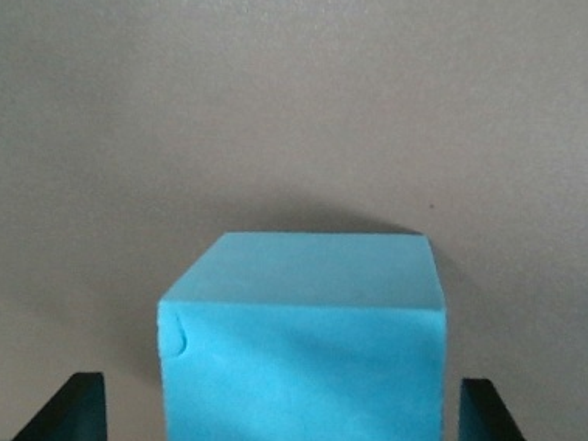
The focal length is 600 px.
**Before grasping the light blue block at (301,340), what lateral and vertical alignment move is needed?**
Just 0.6 cm to the right and 3.2 cm up.

**Quick one: depth of the light blue block at (301,340)?**
It's 12.6 cm away.

